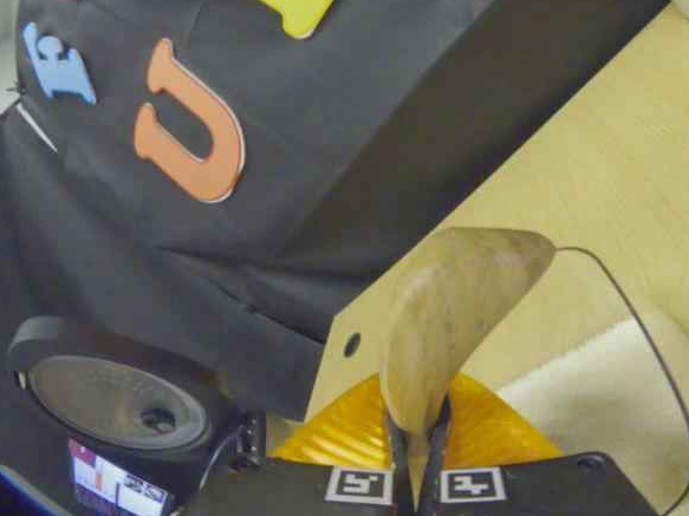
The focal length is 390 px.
From the camera's viewpoint, the farther of the wooden spoon located at (454, 309) and pixel (494, 475) is the wooden spoon located at (454, 309).
From the lens, pixel (340, 10) is about 401 mm away.
Of pixel (279, 358) and pixel (261, 458), the one nearer the lens is pixel (261, 458).
